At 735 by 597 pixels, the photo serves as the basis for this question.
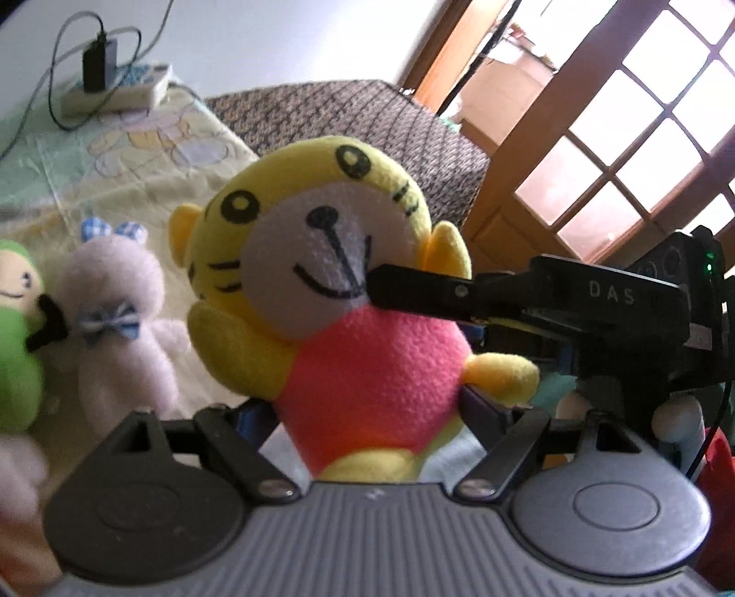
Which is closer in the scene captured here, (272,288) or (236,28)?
(272,288)

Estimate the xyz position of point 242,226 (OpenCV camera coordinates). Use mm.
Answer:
(-45, -25, 105)

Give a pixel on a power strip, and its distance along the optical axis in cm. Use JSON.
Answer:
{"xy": [121, 93], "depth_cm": 27.4}

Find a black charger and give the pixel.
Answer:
(97, 64)

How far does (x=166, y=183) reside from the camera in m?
0.27

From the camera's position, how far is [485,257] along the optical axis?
1.41 metres

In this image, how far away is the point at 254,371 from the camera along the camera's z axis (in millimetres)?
110

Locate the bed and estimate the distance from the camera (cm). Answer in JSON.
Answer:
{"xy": [138, 184], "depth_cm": 25.6}

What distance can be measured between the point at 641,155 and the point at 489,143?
1462 millimetres

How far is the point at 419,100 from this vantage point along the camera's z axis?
3.739ft

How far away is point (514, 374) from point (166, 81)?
51.2 cm

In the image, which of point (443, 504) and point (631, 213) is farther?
point (631, 213)

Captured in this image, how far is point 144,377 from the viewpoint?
0.17 metres

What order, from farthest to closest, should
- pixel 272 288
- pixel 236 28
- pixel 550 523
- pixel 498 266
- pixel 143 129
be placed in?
pixel 498 266, pixel 236 28, pixel 143 129, pixel 272 288, pixel 550 523

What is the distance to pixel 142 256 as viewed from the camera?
172 mm

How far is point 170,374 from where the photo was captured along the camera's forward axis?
0.18m

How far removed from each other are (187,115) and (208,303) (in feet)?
1.23

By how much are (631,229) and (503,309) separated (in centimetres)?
127.6

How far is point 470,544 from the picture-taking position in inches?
1.73

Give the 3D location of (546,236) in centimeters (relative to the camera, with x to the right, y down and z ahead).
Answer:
(66.5, -26.0, 120.6)
